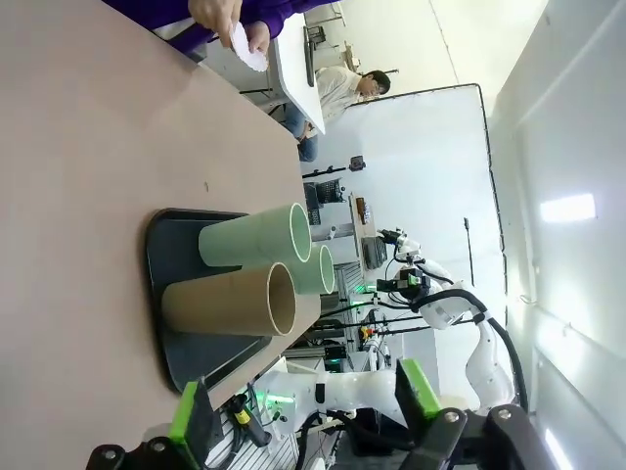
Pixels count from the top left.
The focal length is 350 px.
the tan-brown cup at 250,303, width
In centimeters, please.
I'd estimate 7.0 cm.
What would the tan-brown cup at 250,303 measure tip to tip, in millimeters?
Looks like 167 mm.
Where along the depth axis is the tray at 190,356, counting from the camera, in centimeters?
Roughly 45.8 cm.
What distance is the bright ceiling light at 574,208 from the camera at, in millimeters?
2399 mm, roughly.
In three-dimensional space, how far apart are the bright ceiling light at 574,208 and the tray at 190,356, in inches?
I get 123.5 in.
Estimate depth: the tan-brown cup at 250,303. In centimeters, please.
Looks like 36.9 cm.
